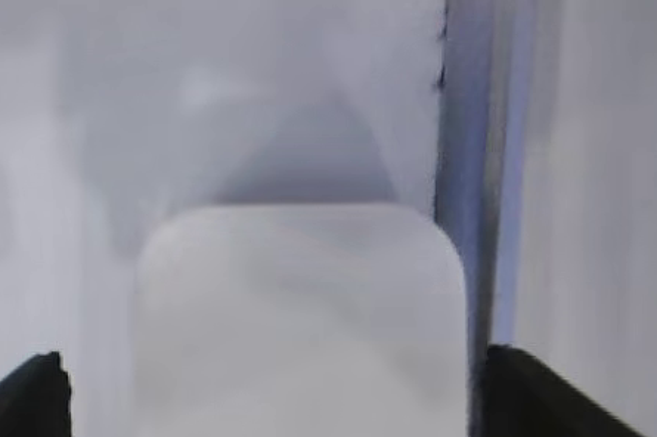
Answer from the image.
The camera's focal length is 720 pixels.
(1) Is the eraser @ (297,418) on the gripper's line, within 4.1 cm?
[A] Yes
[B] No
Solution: A
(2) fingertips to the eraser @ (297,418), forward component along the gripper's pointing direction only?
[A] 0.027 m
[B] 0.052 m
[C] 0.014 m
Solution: C
